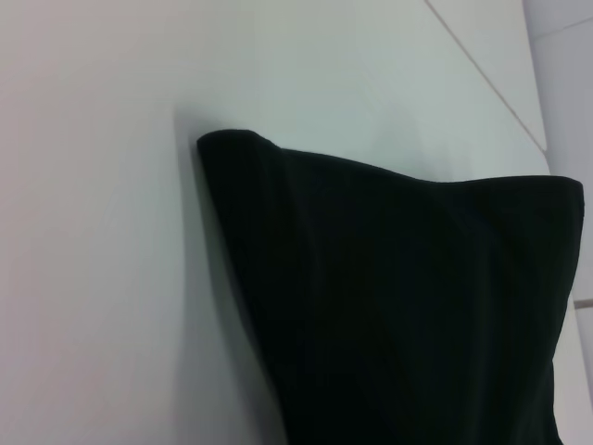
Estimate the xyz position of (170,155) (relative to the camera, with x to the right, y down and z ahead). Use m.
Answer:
(-0.037, -0.022, 0.173)

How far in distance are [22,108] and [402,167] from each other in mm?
232

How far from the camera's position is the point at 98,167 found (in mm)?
150

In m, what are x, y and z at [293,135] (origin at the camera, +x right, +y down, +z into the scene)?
(0.001, -0.038, 0.235)

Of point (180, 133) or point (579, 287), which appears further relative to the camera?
point (579, 287)

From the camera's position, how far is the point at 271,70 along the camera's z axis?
231 mm

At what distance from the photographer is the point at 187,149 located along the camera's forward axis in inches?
7.09

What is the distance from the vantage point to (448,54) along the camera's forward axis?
0.45 meters

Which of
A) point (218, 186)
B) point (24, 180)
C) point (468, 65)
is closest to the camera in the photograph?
point (24, 180)

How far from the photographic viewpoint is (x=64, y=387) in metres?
0.13

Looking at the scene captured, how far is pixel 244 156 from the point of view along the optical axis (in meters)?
0.19

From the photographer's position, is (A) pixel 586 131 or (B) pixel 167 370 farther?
(A) pixel 586 131

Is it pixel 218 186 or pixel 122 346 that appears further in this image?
pixel 218 186

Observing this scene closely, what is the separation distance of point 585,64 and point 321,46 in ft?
2.03

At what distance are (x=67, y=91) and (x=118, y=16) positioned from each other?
0.112ft

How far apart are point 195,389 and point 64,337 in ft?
0.15

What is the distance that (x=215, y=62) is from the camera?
0.20m

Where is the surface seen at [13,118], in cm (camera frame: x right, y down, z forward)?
(-6.5, -2.5, 13.3)

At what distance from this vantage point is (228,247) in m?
0.19

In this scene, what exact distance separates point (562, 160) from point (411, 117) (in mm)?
483

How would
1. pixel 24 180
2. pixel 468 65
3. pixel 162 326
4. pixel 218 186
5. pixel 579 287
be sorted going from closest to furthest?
pixel 24 180 < pixel 162 326 < pixel 218 186 < pixel 468 65 < pixel 579 287

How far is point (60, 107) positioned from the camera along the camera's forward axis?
0.475 ft

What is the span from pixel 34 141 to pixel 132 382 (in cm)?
6.4
